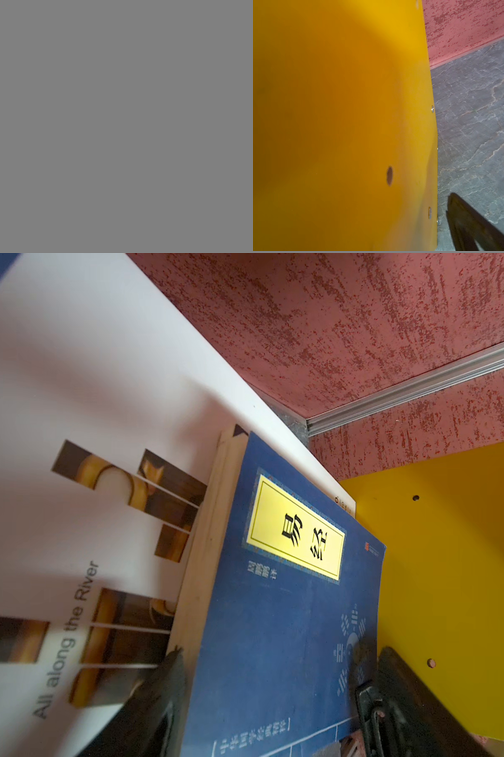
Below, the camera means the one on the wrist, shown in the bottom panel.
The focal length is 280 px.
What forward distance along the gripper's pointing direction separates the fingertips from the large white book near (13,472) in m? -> 0.015
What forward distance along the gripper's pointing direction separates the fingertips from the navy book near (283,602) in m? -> 0.040
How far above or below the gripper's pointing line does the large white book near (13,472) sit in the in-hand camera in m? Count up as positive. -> +0.059
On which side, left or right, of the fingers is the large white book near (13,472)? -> left
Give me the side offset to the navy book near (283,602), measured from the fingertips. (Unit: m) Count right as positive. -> +0.002
